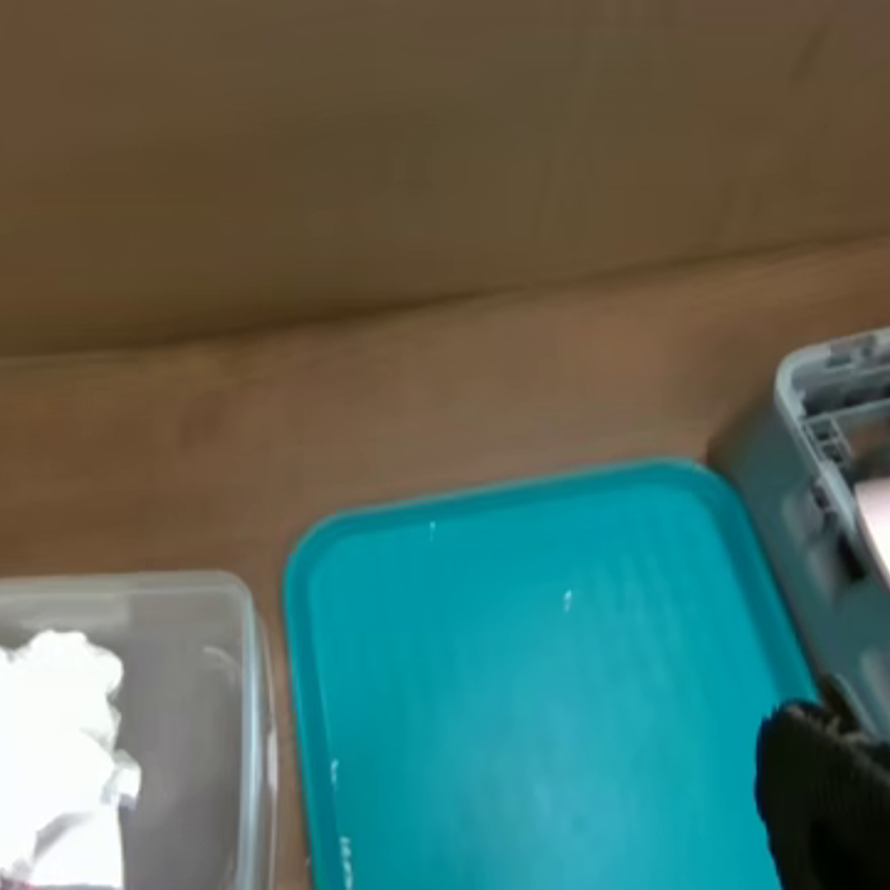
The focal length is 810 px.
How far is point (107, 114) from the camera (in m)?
0.424
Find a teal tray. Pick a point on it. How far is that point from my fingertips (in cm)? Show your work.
Where the fingertips would meet: at (370, 731), depth ≈ 9.5 cm
Teal tray: at (550, 663), depth ≈ 49.6 cm
Ahead = object depth - fingertip depth = 49.6 - 9.5 = 40.1 cm
Right of the fingertips ≈ 10.7 cm
Down from the fingertips ≈ 10.0 cm
Total distance = √(ahead² + right² + down²) = √(40.1² + 10.7² + 10.0²) = 42.7 cm
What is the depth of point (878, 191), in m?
0.570
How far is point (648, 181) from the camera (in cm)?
52.6
